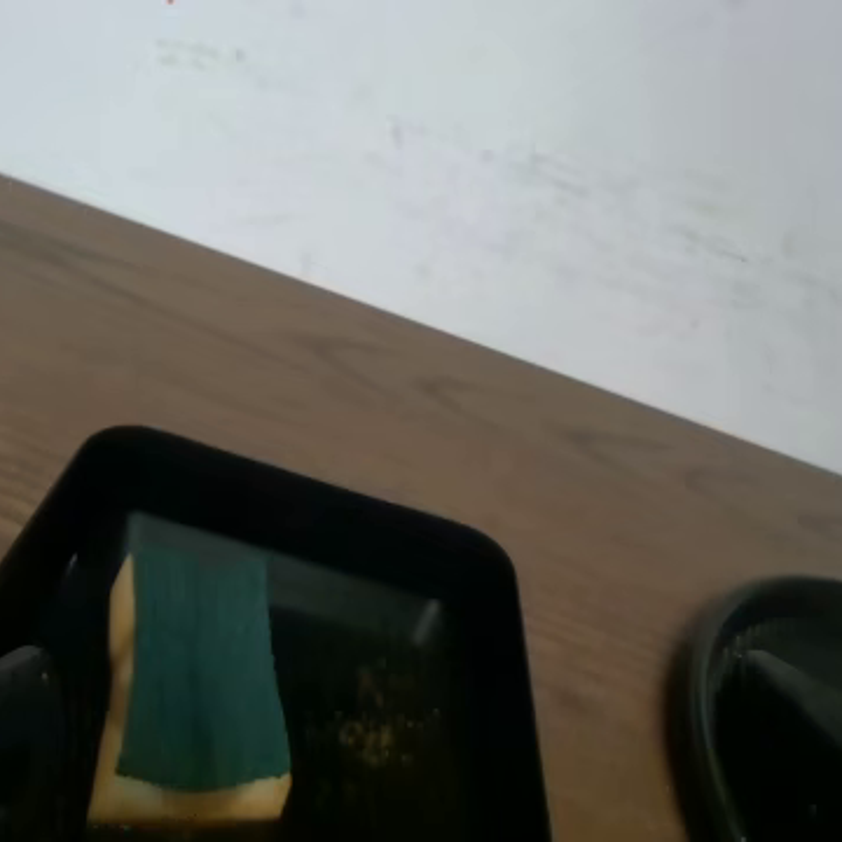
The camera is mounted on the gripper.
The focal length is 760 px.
Is the sponge at column 195, row 761 rightward of where the gripper currently is? no
Along the tool's pointing axis, how far past the tip is the sponge at column 195, row 761? about 0.084 meters
Give the up/down error between the gripper's forward axis and the sponge at column 195, row 761, measured in the wrist camera view. 0.114 meters down
